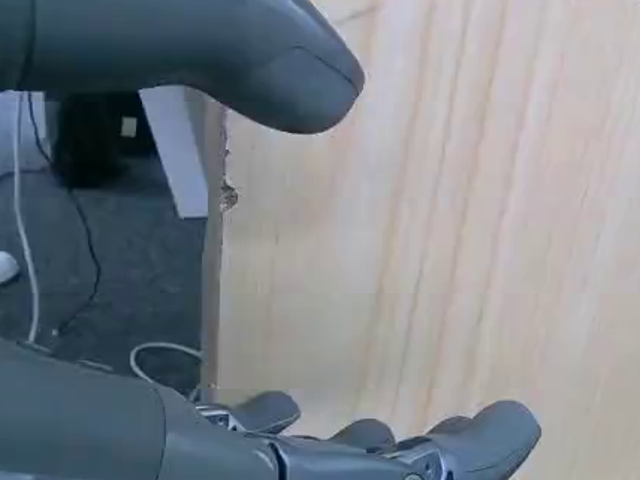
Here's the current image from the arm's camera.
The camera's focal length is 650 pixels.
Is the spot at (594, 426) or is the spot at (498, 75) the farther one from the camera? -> spot at (594, 426)
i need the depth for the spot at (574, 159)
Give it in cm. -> 20.5
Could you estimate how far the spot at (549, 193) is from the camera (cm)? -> 20.9
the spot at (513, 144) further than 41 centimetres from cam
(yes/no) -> No.
